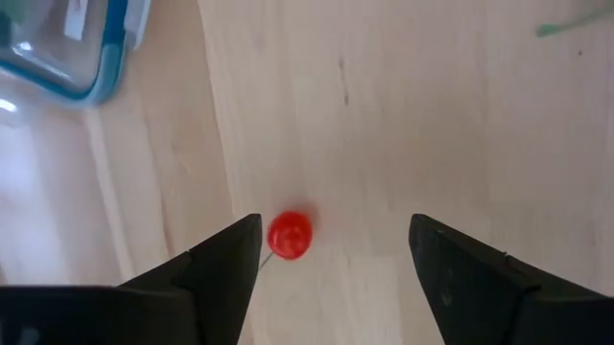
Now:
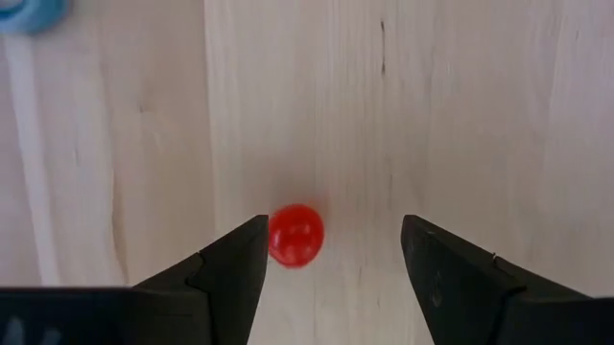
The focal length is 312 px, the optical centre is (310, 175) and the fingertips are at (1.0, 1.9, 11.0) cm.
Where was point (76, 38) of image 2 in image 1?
[126, 104]
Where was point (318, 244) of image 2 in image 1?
[307, 241]
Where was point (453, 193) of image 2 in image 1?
[415, 193]
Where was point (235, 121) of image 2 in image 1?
[241, 151]
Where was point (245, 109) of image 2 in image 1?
[248, 142]
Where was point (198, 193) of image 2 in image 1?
[220, 204]
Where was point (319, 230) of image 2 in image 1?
[307, 230]
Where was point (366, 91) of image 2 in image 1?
[335, 118]
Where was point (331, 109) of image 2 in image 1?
[311, 136]
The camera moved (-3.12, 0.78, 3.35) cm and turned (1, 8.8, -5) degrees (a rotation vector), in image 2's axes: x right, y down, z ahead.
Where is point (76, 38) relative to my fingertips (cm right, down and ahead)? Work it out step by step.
Match in image 1: (126, 104)
Lens distortion: small
Corrected for the turn = (126, 104) rotated by (-1, -8.8, 5) degrees = (63, 83)
Parallax in y = 83 - 38 = 45 px
Pixels from centre = 83 - 175 = -92 px
Depth = (focal length * move down - pixels from centre * move ahead) / parallax = (312 * 0.78 - (-92) * 3.35) / 45 = (243.36 - (-308.2)) / 45 = 551.56 / 45 = 12.3 cm
Right of the camera ≈ -9.4 cm
Down from the camera ≈ -5.4 cm
From the fingertips = (right, down, depth) - fingertips = (-9.4, -5.4, 12.3) - (1.0, 1.9, 11.0) = (-10.4, -7.3, 1.3) cm
Between the fingers? no
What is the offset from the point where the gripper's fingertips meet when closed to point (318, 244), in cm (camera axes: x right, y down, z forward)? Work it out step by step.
Match in image 1: (307, 241)
Lens distortion: small
Corrected for the turn = (307, 241) rotated by (-1, -8.8, 5) degrees = (252, 245)
Parallax in x = 252 - 318 = -66 px
Pixels from centre = 252 - 310 = -58 px
Depth = (focal length * move right - pixels from centre * move ahead) / parallax = (312 * (-3.12) - (-58) * 3.35) / (-66) = (-973.44 - (-194.3)) / (-66) = -779.14 / (-66) = 11.8 cm
Right of the camera = (x - centre x) * depth / focal length = (318 - 310) * 11.8 / 312 = 0.3 cm
Down from the camera = (y - centre y) * depth / focal length = (244 - 175) * 11.8 / 312 = 2.6 cm
From the fingertips = (right, down, depth) - fingertips = (0.3, 2.6, 11.8) - (1.0, 1.9, 11.0) = (-0.7, 0.7, 0.8) cm
Between the fingers? maybe
